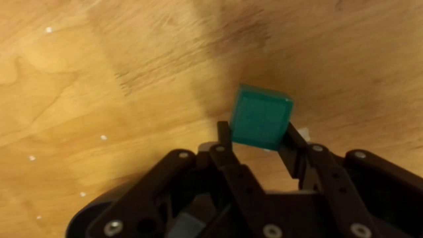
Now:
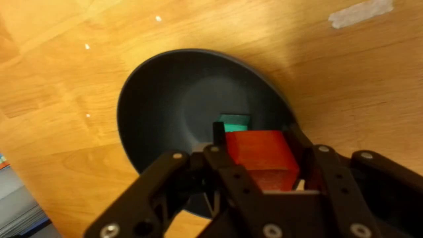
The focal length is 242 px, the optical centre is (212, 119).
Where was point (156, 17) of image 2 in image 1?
[102, 136]
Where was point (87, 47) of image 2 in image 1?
[32, 158]
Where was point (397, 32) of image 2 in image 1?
hidden
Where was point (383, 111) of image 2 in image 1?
hidden
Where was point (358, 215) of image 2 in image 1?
on the gripper
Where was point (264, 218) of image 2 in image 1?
on the gripper
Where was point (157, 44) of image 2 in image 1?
[105, 158]
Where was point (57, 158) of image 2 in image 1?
out of view
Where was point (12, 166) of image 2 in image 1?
out of view
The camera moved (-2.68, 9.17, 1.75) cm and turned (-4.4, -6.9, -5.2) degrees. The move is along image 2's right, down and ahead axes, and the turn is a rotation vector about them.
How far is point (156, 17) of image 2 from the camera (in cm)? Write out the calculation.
Match in image 1: (102, 136)
Lens distortion: small
Corrected for the turn = (102, 136) rotated by (4.4, 6.9, 5.2) degrees = (135, 109)
Parallax in y = 109 - 17 = 92 px
Pixels from centre = 109 - 119 = -10 px
Depth = (focal length · move down - pixels from centre · move ahead) / parallax = (242 · 9.17 - (-10) · 1.75) / 92 = (2219.14 - (-17.5)) / 92 = 2236.64 / 92 = 24.3 cm
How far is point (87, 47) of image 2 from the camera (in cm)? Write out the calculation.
Match in image 1: (32, 158)
Lens distortion: small
Corrected for the turn = (32, 158) rotated by (4.4, 6.9, 5.2) degrees = (73, 123)
Parallax in y = 123 - 47 = 76 px
Pixels from centre = 123 - 119 = 4 px
Depth = (focal length · move down - pixels from centre · move ahead) / parallax = (242 · 9.17 - 4 · 1.75) / 76 = (2219.14 - 7) / 76 = 2212.14 / 76 = 29.1 cm
